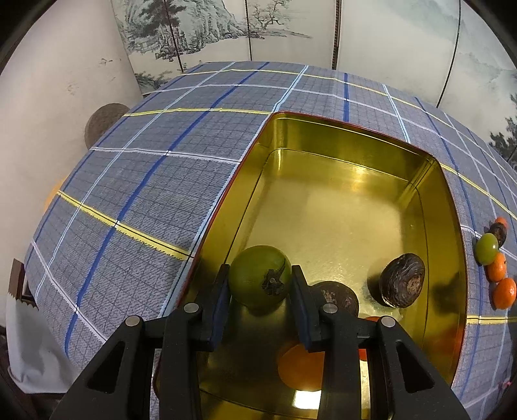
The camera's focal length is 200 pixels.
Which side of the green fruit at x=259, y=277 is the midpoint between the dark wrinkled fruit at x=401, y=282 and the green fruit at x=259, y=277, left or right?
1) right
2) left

1

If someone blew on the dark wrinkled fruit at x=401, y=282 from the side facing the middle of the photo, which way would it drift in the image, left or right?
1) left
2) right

2

